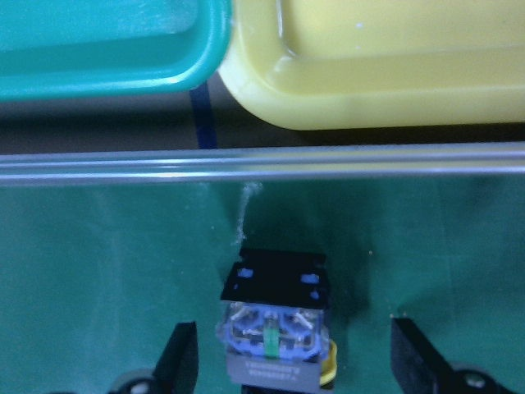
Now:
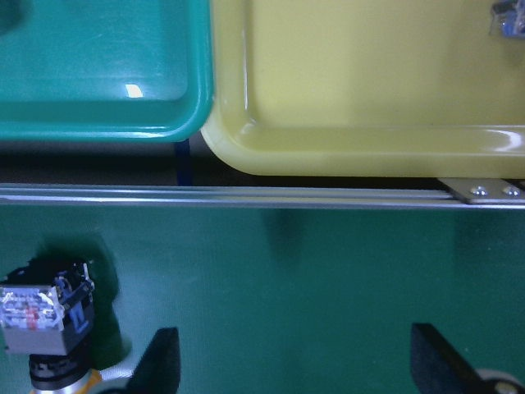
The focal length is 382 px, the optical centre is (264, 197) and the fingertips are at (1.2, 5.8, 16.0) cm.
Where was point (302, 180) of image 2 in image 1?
[361, 133]
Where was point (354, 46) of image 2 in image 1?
out of view
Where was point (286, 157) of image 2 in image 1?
[339, 101]
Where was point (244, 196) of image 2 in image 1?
[279, 164]
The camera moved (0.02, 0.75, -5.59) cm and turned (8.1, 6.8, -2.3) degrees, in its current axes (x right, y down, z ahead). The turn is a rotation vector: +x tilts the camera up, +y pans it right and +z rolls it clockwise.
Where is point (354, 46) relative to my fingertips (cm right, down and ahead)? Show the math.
In image 1: out of view, so can't triangulate
Estimated depth: about 21.5 cm
Right of the camera = (x - centre x) * depth / focal length = (354 - 264) * 21.5 / 382 = 5.1 cm
Down from the camera = (y - centre y) * depth / focal length = (46 - 197) * 21.5 / 382 = -8.5 cm
From the fingertips = (right, down, depth) - fingertips = (5.1, -8.5, 21.5) - (1.2, 5.8, 16.0) = (3.9, -14.3, 5.5) cm
If I closed now, would that point be between the fingertips? no
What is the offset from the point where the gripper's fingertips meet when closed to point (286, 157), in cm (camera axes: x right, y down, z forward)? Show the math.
In image 1: (339, 101)
Lens distortion: small
With the camera's turn undone = (339, 101) rotated by (-8.1, -6.8, 2.3) degrees = (294, 160)
Parallax in x = 294 - 286 = 8 px, too small to triangulate
Estimated depth: about 21.0 cm
Right of the camera = (x - centre x) * depth / focal length = (286 - 264) * 21.0 / 382 = 1.2 cm
Down from the camera = (y - centre y) * depth / focal length = (157 - 197) * 21.0 / 382 = -2.2 cm
From the fingertips = (right, down, depth) - fingertips = (1.2, -2.2, 21.0) - (1.2, 5.8, 16.0) = (0.0, -8.0, 5.0) cm
If I closed now, would that point be between the fingertips? no
